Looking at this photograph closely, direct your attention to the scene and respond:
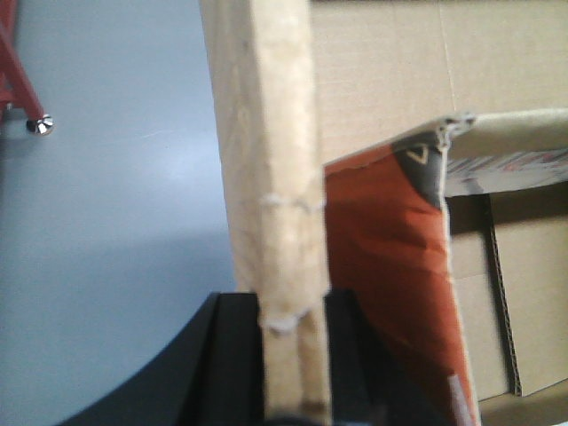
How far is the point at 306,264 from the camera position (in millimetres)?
95

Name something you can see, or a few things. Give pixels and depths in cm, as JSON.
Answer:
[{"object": "brown cardboard box", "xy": [266, 133], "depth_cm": 9.3}]

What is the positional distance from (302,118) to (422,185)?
0.137 feet

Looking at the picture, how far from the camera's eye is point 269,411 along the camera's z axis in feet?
0.299

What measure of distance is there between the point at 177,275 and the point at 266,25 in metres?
1.049

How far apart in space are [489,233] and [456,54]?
121 mm

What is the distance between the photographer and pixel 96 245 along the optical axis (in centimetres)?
110.8

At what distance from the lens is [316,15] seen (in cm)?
27.5

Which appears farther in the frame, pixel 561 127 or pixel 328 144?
pixel 328 144

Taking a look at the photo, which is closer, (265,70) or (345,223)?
(265,70)

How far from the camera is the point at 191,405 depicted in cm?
7.3

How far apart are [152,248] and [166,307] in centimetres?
14.9

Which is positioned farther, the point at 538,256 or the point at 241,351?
the point at 538,256

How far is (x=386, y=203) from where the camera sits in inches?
4.86

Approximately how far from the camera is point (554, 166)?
0.704 ft

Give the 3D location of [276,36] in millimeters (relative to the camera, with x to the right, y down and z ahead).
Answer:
(1, -33, 92)

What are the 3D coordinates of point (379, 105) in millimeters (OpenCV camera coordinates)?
(66, -56, 277)

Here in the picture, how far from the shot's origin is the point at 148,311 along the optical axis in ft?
3.556
